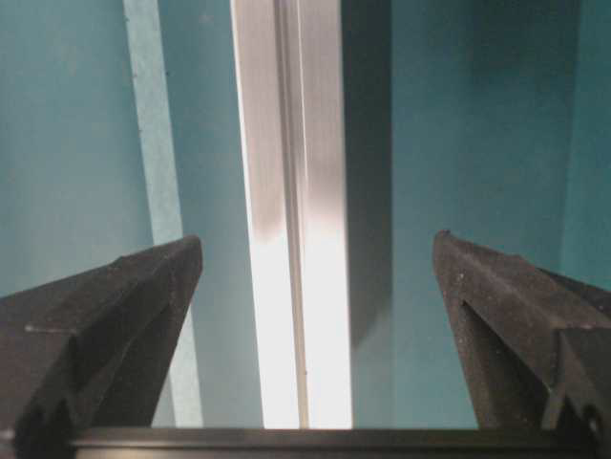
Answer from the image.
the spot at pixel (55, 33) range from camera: 8.5 inches
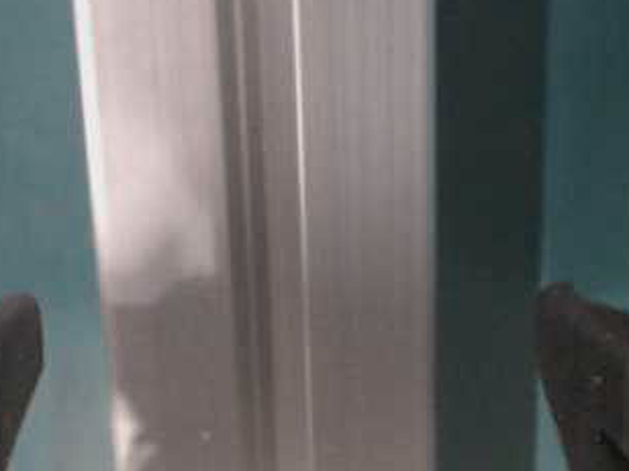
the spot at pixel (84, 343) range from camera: 6.9 inches
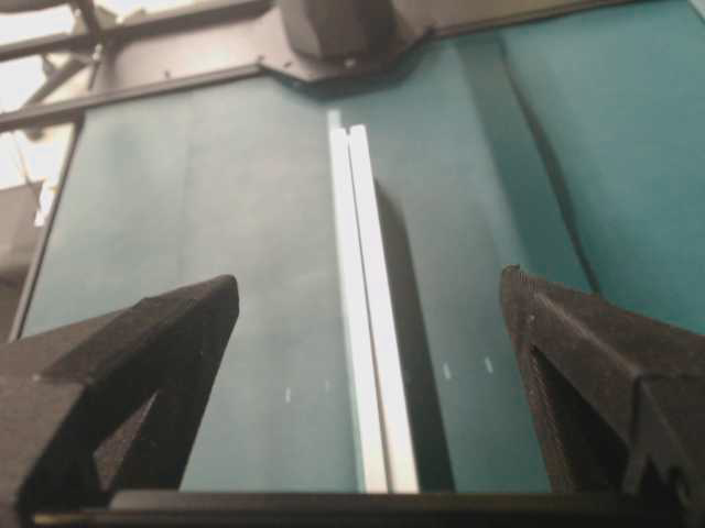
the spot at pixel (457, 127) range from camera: 25.4 inches
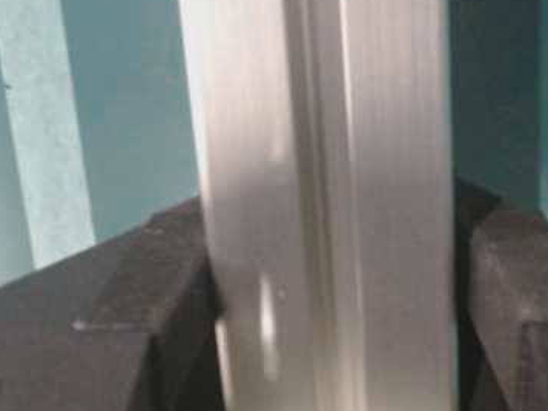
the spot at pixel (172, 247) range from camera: 4.6 inches
